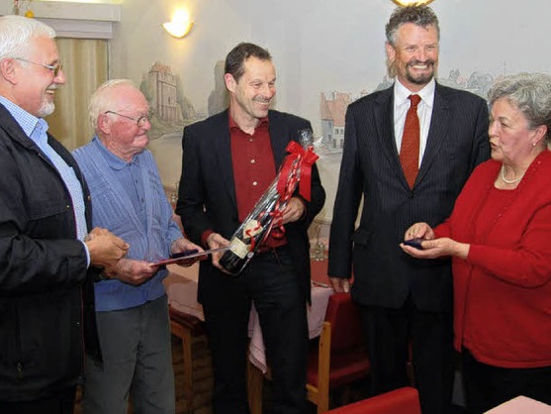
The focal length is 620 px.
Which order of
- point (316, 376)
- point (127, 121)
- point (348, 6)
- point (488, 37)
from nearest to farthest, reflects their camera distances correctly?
1. point (127, 121)
2. point (316, 376)
3. point (488, 37)
4. point (348, 6)

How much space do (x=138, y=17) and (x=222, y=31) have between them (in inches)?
75.0

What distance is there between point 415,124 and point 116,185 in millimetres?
1240

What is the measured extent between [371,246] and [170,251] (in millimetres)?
853

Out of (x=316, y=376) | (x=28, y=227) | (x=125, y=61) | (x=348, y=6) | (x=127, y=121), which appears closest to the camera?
(x=28, y=227)

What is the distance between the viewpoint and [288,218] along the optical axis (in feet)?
8.54

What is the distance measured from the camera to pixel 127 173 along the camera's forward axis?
2.42 metres

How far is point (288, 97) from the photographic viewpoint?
5.16 m

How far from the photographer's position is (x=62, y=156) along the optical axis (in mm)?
2080

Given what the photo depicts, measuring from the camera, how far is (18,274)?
1.72m

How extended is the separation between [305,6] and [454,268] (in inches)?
122

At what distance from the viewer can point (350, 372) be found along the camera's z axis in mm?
3191

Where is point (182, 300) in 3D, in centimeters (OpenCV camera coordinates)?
(-55, 55, 363)

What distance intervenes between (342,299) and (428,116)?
1041mm

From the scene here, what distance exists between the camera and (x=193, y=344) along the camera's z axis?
4800 millimetres

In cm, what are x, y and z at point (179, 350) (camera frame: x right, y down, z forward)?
(-74, 110, 473)

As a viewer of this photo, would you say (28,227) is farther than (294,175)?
No

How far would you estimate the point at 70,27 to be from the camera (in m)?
7.68

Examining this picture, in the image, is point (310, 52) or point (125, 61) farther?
point (125, 61)

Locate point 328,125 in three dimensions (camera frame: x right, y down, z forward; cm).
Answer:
(42, -63, 480)

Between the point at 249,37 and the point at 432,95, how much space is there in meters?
3.25

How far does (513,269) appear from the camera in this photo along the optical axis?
82.8 inches

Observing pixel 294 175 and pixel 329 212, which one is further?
pixel 329 212
